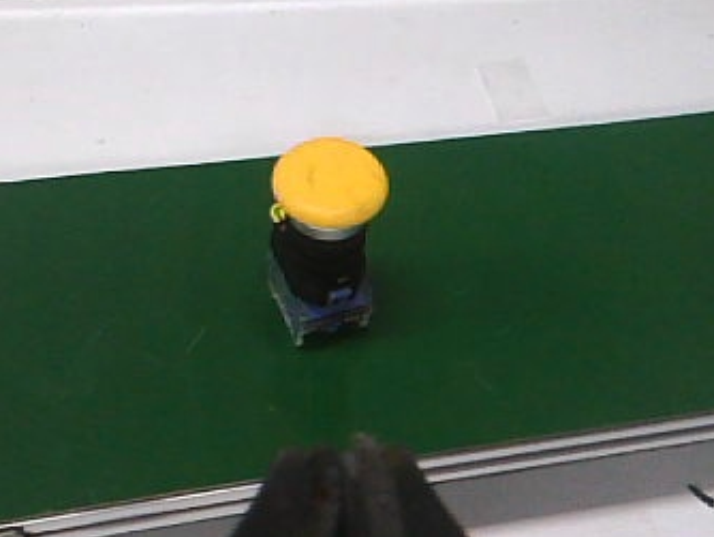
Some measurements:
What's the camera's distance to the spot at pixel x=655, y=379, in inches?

15.4 inches

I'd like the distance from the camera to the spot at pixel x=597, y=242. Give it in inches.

16.9 inches

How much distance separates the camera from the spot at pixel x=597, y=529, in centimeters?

42.7 centimeters

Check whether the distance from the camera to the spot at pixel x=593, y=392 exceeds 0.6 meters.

No

